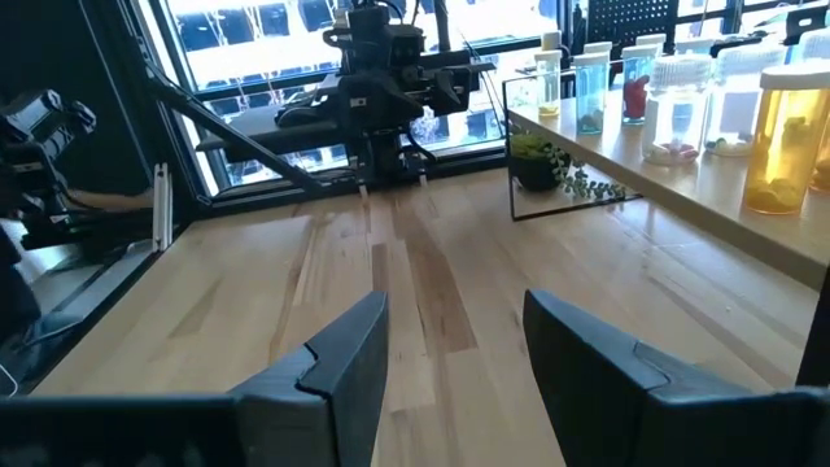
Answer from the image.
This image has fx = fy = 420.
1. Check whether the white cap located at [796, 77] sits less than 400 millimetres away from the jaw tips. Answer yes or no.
yes
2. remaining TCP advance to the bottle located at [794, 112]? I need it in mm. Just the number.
83
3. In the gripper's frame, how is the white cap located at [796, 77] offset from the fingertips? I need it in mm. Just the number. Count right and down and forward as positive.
(138, -56, 82)
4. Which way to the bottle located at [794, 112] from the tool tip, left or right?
right
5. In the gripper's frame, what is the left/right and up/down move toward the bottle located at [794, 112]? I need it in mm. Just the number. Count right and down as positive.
(142, -43)
